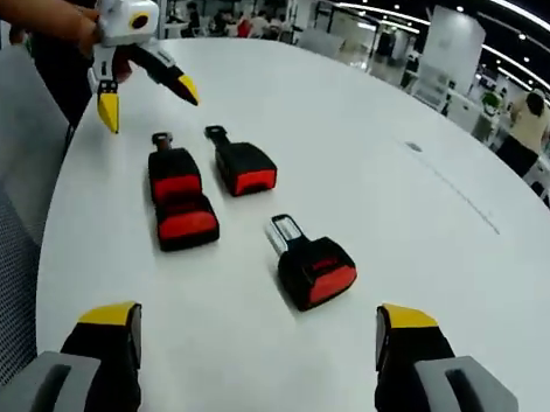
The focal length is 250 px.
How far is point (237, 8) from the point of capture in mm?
4446

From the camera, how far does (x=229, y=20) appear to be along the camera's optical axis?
4234 mm

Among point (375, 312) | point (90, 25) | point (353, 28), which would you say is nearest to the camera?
point (375, 312)

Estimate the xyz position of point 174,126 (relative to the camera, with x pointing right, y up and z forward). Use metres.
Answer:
(-0.155, 0.123, 0.350)

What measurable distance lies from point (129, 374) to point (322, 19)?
19.855 ft

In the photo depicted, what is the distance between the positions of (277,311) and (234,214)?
0.345 ft

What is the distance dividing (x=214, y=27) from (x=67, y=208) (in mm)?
5588

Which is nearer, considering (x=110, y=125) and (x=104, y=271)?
(x=104, y=271)

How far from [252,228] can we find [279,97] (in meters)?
0.391

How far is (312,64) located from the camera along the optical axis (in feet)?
3.090

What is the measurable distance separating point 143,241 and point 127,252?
1.8 centimetres

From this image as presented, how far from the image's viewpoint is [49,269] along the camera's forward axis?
145 millimetres

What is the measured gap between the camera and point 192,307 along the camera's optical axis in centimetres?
16.4

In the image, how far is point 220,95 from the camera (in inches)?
18.93

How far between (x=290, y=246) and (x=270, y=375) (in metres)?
0.109

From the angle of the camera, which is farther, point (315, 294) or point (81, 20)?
point (81, 20)

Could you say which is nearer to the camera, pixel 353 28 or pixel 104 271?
pixel 104 271

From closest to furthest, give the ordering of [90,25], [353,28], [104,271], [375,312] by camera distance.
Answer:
[104,271], [375,312], [90,25], [353,28]

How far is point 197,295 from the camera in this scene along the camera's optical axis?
172 mm

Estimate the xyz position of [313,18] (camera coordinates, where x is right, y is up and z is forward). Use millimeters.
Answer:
(990, 4158, 4343)

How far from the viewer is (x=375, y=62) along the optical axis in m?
4.255

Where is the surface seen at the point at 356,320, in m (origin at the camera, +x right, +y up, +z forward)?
(0.067, -0.092, 0.178)

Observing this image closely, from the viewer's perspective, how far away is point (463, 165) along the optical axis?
46.5cm
